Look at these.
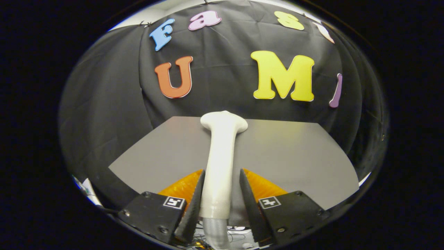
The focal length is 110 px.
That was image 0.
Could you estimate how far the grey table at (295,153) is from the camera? 178 millimetres
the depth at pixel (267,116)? 595 millimetres
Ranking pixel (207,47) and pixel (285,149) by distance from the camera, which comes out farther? pixel (207,47)
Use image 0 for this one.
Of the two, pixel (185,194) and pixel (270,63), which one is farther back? pixel (270,63)
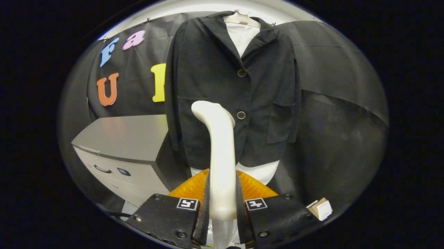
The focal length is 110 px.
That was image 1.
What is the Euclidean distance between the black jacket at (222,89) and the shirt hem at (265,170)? 351 millimetres
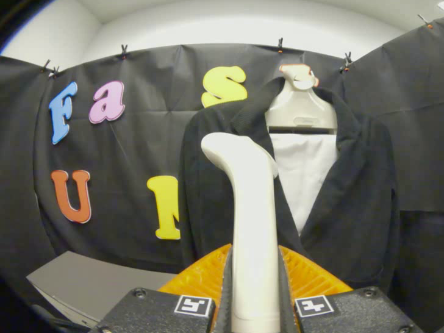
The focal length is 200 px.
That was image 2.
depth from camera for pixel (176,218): 767 millimetres
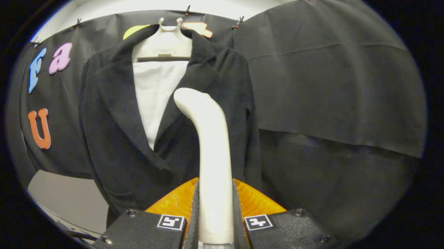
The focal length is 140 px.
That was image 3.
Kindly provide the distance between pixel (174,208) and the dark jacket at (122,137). 199 millimetres
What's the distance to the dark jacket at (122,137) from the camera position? 210 millimetres
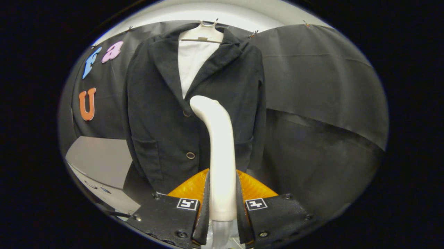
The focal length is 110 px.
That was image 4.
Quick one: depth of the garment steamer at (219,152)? 119 millimetres
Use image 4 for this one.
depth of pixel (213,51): 222 millimetres
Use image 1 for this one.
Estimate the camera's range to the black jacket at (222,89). 253 millimetres
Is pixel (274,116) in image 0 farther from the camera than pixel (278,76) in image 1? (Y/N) Y
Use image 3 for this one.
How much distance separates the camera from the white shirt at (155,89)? 236 millimetres
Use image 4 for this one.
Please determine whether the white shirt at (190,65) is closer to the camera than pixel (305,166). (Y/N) Y
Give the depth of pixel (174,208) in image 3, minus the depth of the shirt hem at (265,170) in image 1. -287 millimetres
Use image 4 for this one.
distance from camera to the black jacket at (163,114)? 226 millimetres
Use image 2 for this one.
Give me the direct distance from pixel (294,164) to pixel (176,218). 616 millimetres
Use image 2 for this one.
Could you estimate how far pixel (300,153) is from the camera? 288 millimetres
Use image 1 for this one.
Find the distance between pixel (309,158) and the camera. 513 millimetres
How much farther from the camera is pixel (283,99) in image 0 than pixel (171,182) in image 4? 263 millimetres
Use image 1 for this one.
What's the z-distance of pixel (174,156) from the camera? 339 millimetres
